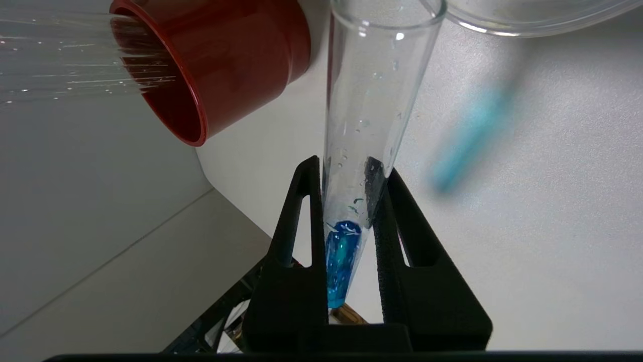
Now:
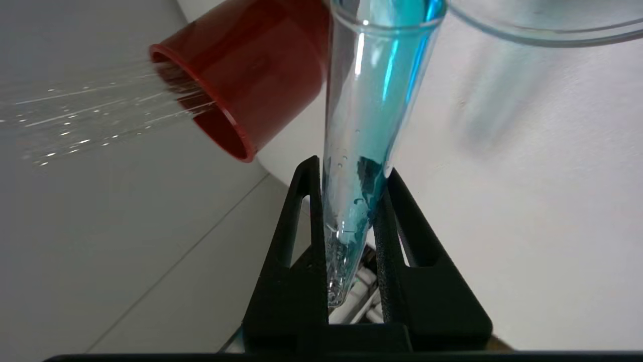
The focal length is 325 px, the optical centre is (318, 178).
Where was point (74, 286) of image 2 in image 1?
out of view
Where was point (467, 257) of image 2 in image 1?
hidden
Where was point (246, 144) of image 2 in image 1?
[203, 125]
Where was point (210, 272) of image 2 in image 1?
[131, 288]
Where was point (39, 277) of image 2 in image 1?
out of view
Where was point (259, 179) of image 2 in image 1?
[202, 193]
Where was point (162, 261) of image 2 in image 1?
[75, 268]
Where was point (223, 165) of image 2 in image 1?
[167, 170]
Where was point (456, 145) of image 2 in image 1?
[407, 159]
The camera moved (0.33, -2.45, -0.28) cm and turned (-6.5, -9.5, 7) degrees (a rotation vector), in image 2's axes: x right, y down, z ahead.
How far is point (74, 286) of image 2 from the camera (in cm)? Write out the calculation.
Same point in image 1: out of view, so can't triangulate
Depth by eye: about 40.5 cm
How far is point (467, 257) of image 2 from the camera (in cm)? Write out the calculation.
Same point in image 1: hidden, so can't triangulate
Depth by eye: about 29.0 cm
